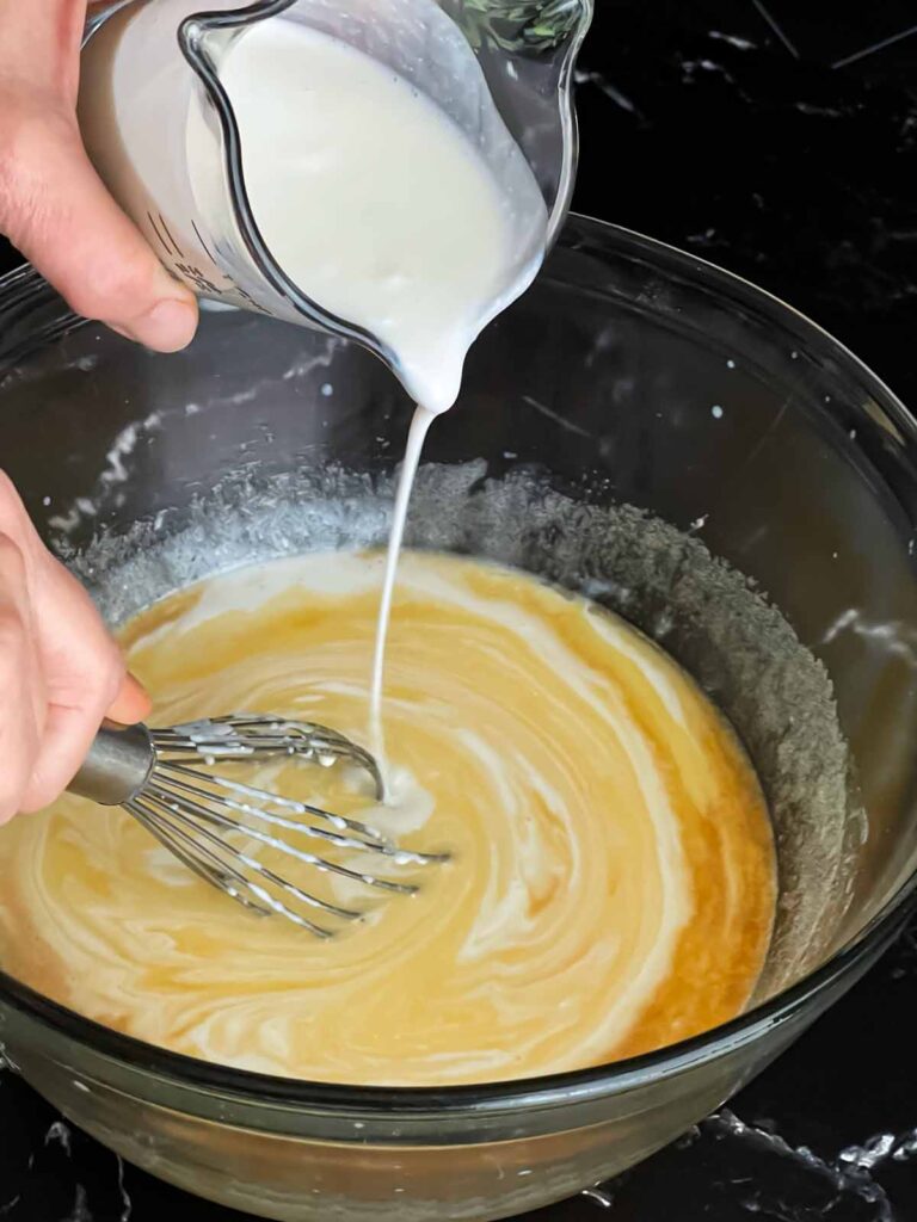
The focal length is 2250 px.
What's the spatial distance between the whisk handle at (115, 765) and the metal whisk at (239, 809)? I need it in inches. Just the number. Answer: 2.6
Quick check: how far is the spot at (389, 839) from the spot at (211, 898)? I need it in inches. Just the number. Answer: 2.4
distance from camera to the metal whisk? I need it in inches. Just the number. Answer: 24.9
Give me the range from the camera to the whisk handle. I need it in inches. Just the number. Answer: 22.6
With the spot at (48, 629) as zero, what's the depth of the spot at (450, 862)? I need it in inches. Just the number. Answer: 6.4
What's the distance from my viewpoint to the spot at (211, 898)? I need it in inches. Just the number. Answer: 26.6
